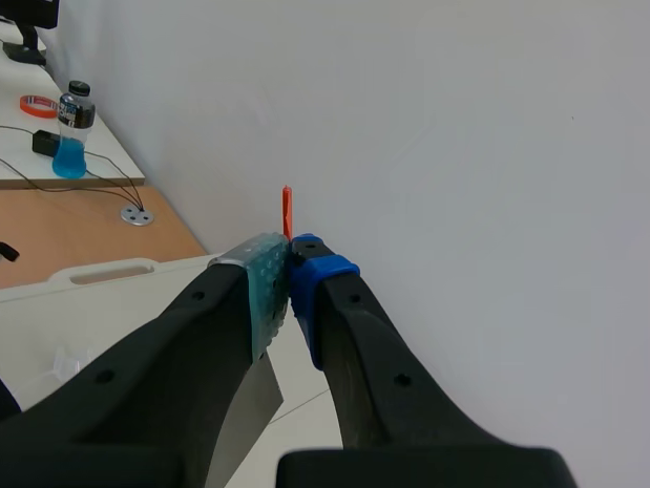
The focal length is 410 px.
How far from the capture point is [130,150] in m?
1.156

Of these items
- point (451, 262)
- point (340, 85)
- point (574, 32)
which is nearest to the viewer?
point (574, 32)

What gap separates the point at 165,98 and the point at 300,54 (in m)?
0.453

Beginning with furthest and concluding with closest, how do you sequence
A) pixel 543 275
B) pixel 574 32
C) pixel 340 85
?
pixel 340 85
pixel 543 275
pixel 574 32

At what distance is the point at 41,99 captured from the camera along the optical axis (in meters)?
1.154

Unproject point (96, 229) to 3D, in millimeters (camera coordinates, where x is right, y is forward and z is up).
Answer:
(-496, 889, 32)

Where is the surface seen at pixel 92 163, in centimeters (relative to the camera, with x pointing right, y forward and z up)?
(-58.8, 103.7, 20.5)

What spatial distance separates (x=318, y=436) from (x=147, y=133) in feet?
2.986

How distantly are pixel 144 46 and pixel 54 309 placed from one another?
32.18 inches

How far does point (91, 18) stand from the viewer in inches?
46.46

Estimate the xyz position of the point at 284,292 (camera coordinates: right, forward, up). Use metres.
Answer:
(-0.013, 0.129, -0.015)

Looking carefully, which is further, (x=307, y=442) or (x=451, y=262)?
(x=451, y=262)

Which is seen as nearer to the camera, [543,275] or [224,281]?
[224,281]

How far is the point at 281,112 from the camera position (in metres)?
0.767

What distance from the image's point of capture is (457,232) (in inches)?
23.22

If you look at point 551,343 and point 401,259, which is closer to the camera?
point 551,343

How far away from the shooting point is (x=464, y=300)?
1.967ft

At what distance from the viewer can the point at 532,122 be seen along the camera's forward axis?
1.648 feet

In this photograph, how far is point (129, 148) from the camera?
115.9 centimetres

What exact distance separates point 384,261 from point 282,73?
15.35 inches

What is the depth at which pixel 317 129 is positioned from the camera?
0.719 m

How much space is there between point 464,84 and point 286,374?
1.497ft

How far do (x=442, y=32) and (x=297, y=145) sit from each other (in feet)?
1.018
